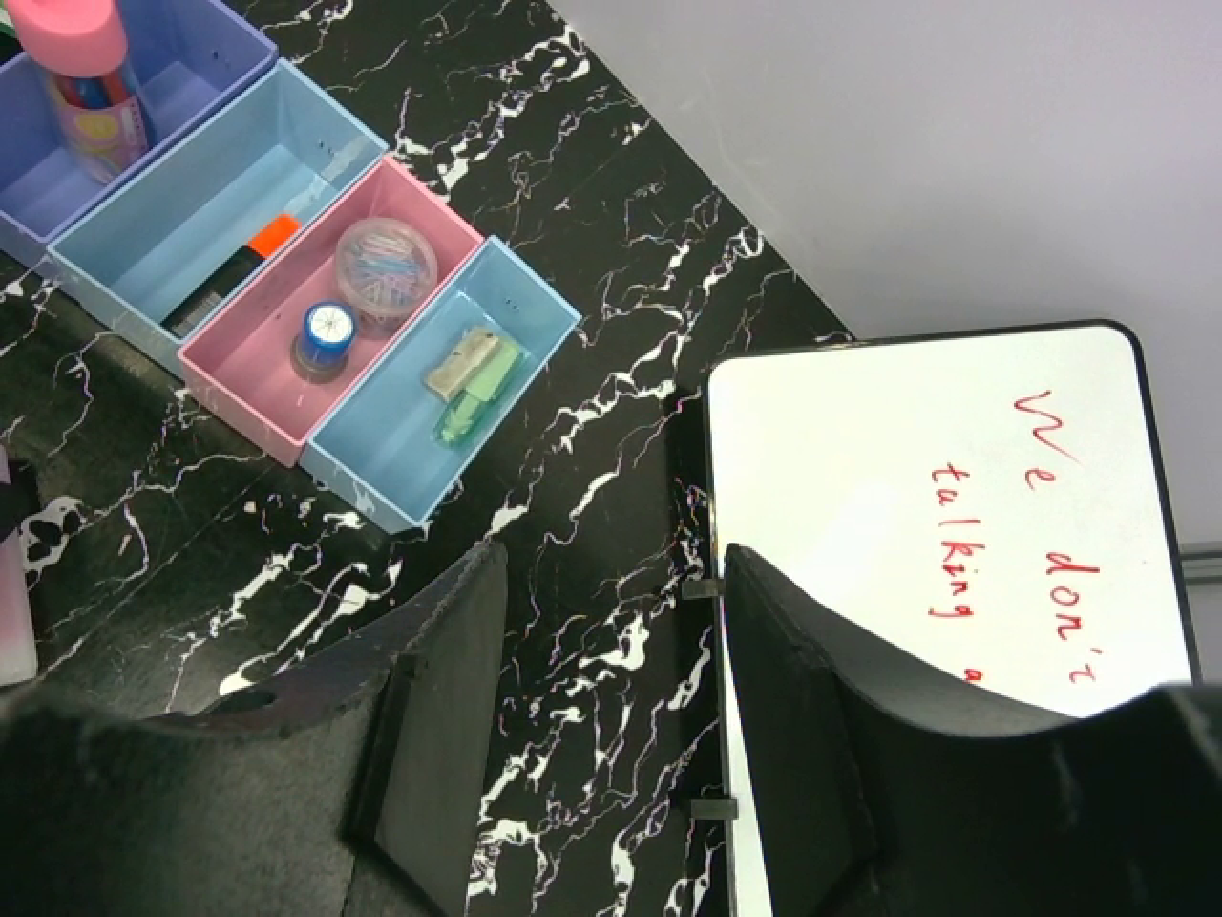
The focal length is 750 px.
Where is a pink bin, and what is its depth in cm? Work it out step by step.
Location: (239, 373)
Endpoints: (225, 420), (423, 187)
Span in pixels = sqrt((423 - 225)**2 + (420 - 187)**2) = 306 px
Physical span ~ 17.5 cm
Depth = focal length * physical span / span in pixels = 750 * 17.5 / 306 = 42.9 cm
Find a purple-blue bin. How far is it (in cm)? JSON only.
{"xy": [197, 52], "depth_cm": 44.7}
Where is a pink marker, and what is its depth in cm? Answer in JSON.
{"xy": [20, 658], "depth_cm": 34.7}
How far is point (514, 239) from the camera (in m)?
0.546
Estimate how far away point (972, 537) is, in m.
0.500
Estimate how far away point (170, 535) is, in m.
0.413
